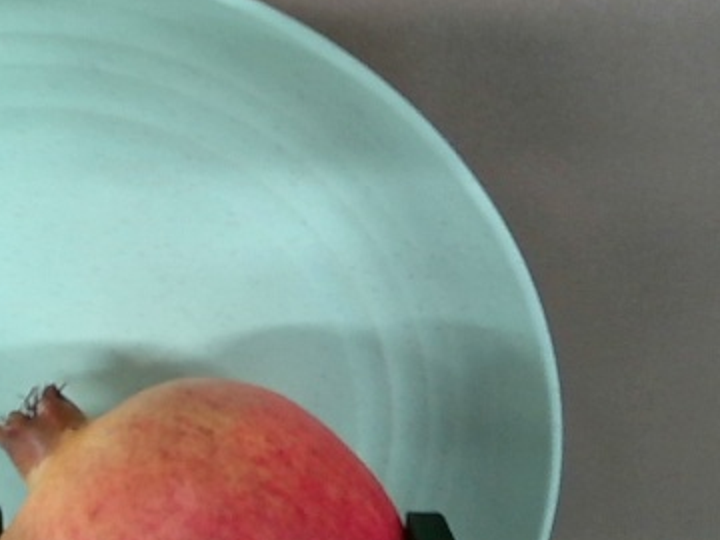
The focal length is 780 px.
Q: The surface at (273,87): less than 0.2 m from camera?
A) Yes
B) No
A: A
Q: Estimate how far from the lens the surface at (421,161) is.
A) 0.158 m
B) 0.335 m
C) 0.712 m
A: A
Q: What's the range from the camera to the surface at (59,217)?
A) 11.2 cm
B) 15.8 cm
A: B
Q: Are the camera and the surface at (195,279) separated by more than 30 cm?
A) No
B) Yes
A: A
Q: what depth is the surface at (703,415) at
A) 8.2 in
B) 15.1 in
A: A
